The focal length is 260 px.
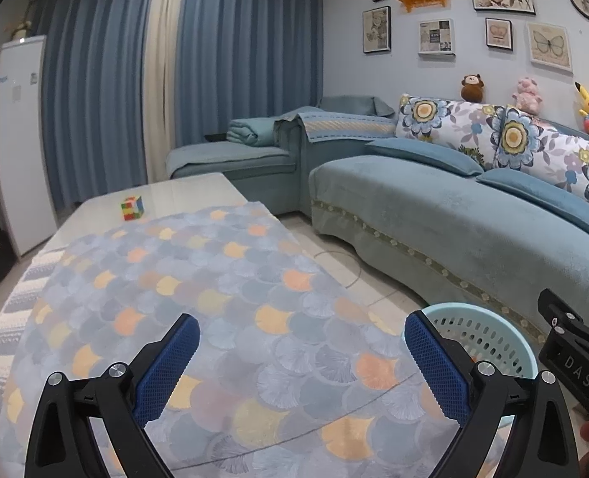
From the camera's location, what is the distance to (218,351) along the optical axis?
264mm

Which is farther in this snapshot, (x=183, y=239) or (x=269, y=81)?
(x=269, y=81)

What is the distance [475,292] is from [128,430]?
33.59 inches

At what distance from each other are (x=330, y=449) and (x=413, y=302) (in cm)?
85.2

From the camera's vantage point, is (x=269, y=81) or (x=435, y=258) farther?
(x=269, y=81)

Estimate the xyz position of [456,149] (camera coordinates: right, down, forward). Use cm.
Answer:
(82.3, -46.3, 107.0)

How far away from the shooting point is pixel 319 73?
7.576ft

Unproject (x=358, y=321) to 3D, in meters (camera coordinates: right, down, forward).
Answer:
(0.079, 0.104, 0.305)

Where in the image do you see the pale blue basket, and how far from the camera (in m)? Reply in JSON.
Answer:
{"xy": [491, 339], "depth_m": 0.367}

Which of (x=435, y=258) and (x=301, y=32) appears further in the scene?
(x=301, y=32)

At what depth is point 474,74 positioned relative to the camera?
1058 mm

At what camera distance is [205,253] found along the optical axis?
461 mm

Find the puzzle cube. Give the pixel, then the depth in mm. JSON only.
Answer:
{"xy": [132, 208], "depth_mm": 644}

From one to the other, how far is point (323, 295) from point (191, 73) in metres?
2.296

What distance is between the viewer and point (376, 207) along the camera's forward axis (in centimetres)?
96.7

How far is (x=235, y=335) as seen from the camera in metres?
0.289

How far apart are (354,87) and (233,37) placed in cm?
121.9

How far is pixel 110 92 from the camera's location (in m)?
1.474

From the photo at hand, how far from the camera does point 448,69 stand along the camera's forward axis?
1204mm

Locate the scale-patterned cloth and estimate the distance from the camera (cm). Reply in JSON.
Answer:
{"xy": [219, 302], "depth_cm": 34.4}
